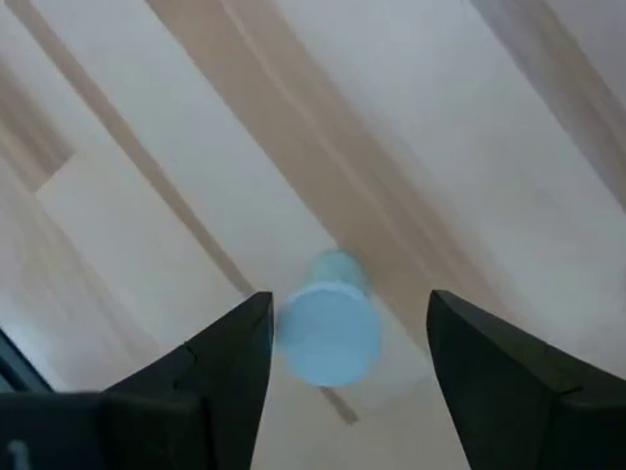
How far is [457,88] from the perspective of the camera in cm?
15.1

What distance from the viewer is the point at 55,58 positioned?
160 mm

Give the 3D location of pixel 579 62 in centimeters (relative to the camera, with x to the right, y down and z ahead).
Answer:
(9.3, -6.0, 14.6)

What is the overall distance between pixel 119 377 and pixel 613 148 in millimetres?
219

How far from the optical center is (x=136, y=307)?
0.178m

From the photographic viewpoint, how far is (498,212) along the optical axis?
0.159 meters

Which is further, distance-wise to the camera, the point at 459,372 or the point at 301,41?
the point at 301,41

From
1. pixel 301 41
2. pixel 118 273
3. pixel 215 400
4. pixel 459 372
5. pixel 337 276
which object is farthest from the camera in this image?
pixel 118 273

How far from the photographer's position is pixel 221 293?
174 mm

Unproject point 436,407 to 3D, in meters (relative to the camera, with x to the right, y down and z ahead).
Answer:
(0.052, 0.073, 0.176)

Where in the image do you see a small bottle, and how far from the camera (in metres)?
(327,336), 0.108 metres

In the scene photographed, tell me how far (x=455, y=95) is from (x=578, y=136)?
0.153 ft

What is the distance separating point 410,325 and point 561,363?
10.4 centimetres

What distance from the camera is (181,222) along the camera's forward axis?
169mm

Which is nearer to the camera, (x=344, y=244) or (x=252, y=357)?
(x=252, y=357)

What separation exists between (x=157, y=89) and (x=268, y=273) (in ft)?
0.270

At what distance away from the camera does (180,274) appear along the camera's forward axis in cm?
17.4

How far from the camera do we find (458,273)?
16.5 centimetres
